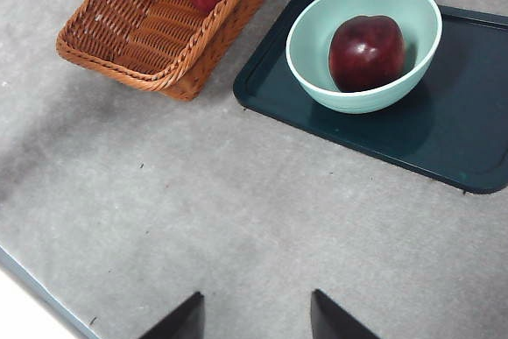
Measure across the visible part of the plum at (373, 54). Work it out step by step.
Real span: about 6.0 cm
Edges: (329, 54), (404, 54)
Apparent span = 404 - 329 = 75 px
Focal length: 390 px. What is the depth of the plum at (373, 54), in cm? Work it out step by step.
Depth = focal length * real span / apparent span = 390 * 6.0 / 75 = 31.2 cm
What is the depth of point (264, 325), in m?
0.310
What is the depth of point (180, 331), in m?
0.095
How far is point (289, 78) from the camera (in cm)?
40.0
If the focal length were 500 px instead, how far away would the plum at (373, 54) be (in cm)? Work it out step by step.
Depth = focal length * real span / apparent span = 500 * 6.0 / 75 = 40.0 cm
